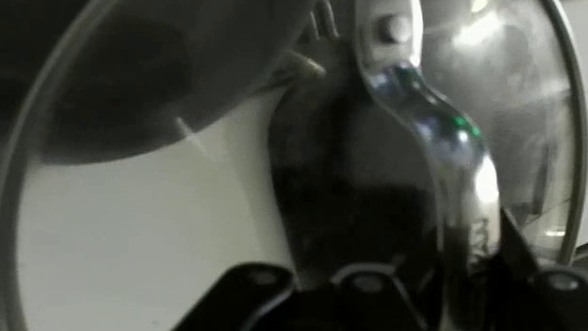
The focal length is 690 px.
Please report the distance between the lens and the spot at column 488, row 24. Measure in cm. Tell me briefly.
About 18.2 cm from the camera.
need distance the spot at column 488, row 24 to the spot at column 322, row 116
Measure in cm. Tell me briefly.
5.4 cm
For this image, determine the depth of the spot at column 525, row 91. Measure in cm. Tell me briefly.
19.0 cm, roughly.
